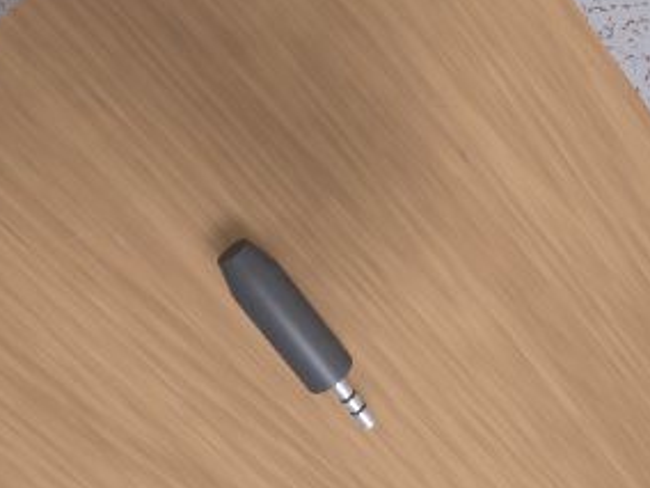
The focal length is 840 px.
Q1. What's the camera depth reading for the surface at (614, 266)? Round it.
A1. ~16 cm

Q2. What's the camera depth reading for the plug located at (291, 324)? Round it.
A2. ~15 cm

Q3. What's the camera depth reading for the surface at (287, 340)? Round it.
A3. ~15 cm

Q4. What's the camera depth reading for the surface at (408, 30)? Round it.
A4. ~14 cm

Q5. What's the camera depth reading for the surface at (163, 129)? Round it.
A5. ~15 cm

